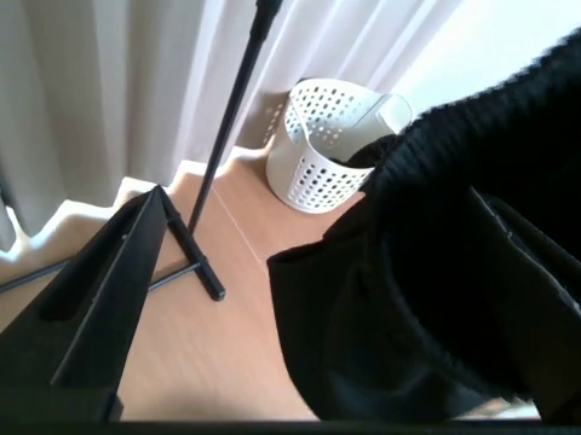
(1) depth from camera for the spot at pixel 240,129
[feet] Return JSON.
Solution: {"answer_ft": 4}
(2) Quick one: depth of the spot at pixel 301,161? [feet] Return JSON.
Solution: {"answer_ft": 4}
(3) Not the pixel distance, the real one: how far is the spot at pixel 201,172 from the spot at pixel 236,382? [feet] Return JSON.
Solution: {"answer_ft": 2}
